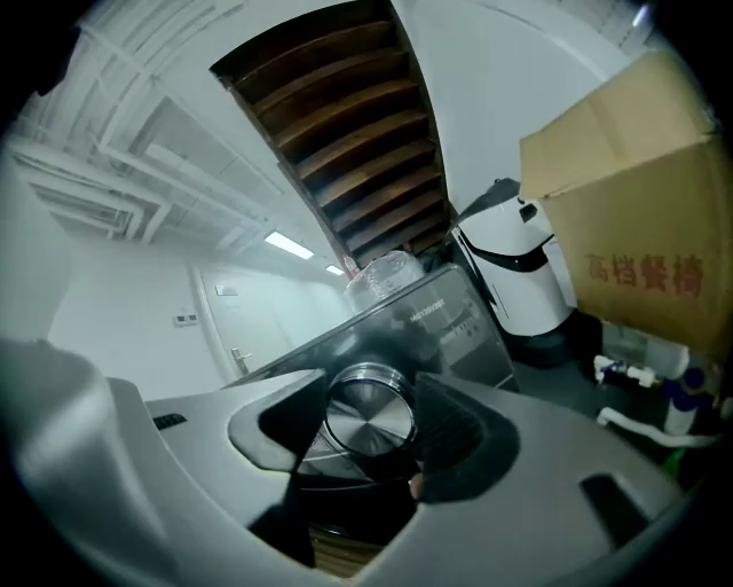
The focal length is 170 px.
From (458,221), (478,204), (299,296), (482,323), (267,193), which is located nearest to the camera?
(482,323)

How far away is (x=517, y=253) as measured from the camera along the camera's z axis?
2.298ft

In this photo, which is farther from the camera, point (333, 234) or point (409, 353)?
point (333, 234)

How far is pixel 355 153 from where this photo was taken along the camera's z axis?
1110 millimetres

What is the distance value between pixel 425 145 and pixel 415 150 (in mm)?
123

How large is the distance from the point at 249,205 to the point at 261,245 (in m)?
1.332

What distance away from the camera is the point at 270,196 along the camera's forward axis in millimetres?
1616

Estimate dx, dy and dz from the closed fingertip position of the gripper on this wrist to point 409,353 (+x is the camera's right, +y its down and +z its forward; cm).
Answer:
(3.4, -1.1, 0.2)

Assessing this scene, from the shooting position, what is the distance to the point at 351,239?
5.617ft

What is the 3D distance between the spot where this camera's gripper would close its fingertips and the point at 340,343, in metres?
0.023

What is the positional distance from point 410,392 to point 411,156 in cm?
166.6

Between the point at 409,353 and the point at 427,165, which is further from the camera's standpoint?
the point at 427,165

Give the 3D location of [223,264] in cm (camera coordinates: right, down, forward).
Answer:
(-169.3, -30.5, 168.3)

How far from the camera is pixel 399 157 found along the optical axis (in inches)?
48.13

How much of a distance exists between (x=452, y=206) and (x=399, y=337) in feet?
6.799

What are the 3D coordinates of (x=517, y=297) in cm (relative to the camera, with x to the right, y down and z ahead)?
(80.5, 3.9, 76.4)

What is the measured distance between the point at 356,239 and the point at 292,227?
52.22 inches

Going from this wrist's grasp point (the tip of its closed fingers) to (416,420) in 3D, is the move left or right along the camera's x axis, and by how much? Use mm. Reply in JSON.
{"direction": "right", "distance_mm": 34}

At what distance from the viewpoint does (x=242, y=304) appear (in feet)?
5.597

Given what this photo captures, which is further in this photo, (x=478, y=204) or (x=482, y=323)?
(x=478, y=204)

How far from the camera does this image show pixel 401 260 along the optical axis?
39.11 inches

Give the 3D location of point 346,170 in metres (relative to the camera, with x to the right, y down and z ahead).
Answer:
(-0.174, -0.979, 1.244)

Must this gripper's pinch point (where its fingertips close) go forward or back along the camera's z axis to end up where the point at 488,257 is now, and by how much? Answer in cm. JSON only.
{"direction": "forward", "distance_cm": 74.3}

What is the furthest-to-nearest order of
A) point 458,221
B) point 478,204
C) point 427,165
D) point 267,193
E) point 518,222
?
point 267,193 > point 427,165 > point 458,221 > point 478,204 > point 518,222

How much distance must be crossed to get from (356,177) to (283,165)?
0.569 metres

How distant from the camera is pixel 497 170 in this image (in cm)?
91.8

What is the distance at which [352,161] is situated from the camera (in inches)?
46.25
